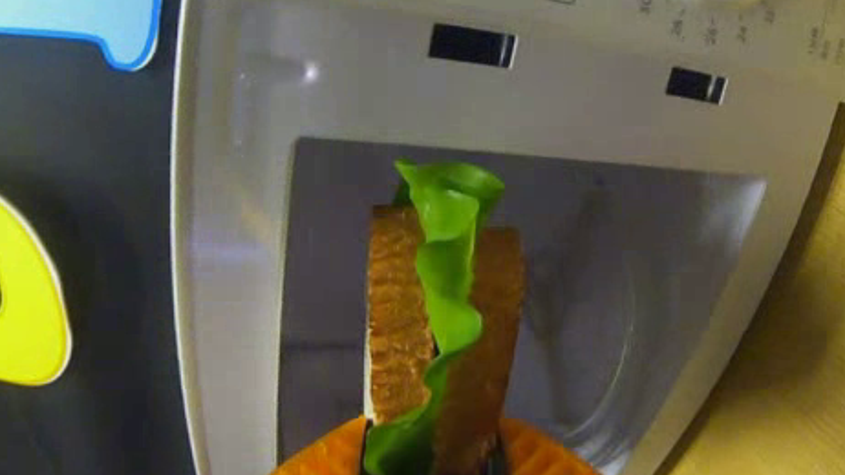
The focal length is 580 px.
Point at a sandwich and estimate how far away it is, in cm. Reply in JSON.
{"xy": [445, 263], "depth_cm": 11.2}
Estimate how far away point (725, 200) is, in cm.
20.8
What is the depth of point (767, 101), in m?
0.17
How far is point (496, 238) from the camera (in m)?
0.12
